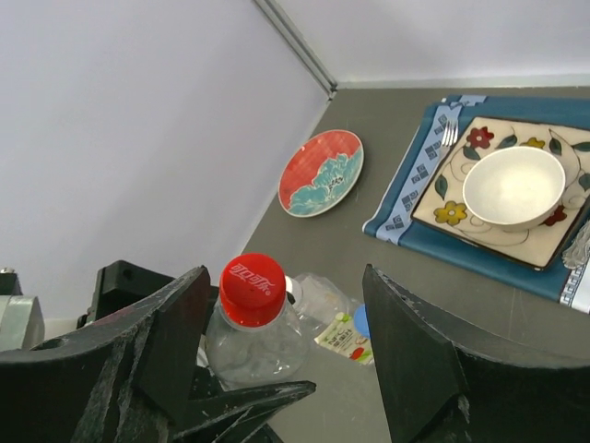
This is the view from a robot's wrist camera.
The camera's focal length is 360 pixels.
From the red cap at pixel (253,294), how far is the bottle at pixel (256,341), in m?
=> 0.044
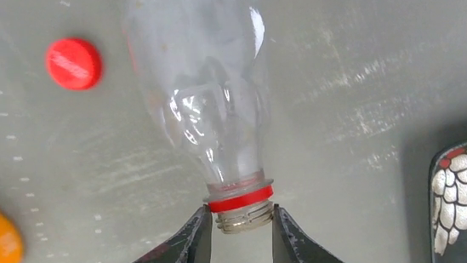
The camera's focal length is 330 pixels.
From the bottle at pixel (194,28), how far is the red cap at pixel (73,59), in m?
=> 0.099
